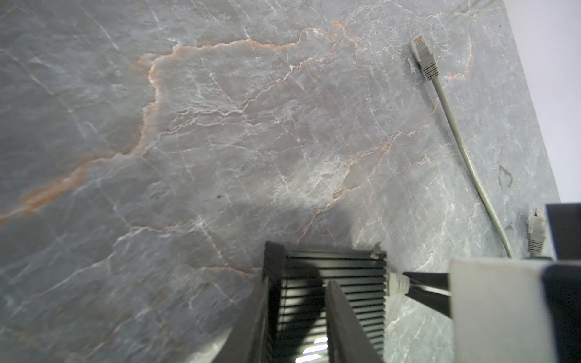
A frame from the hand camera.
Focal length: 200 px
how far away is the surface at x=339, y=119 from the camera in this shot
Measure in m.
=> 0.153 m
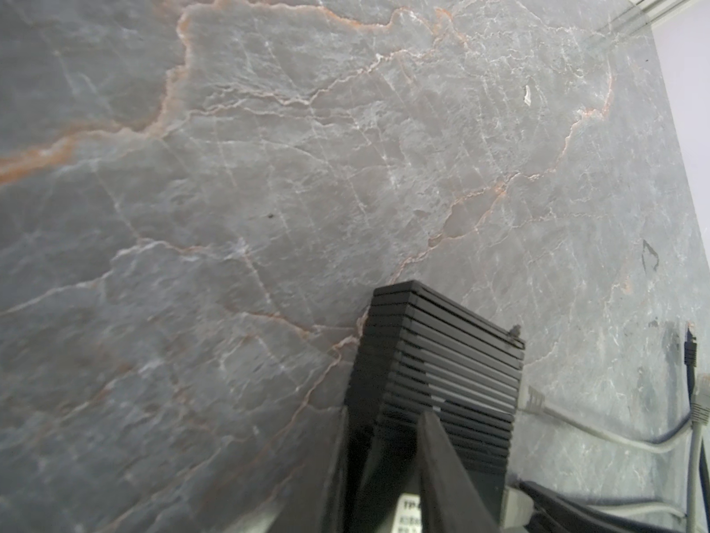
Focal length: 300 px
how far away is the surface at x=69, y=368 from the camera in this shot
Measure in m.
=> 0.081 m
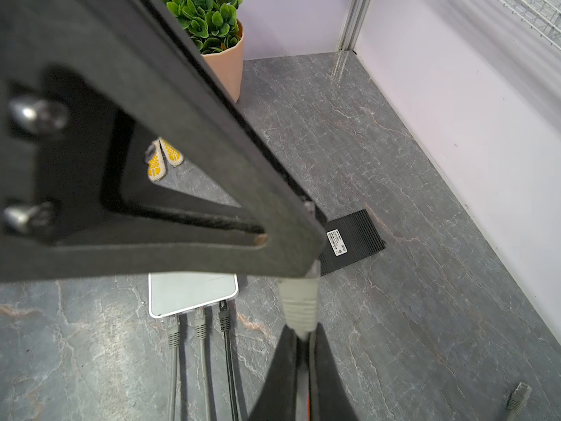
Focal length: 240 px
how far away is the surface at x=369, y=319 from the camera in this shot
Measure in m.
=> 0.334 m
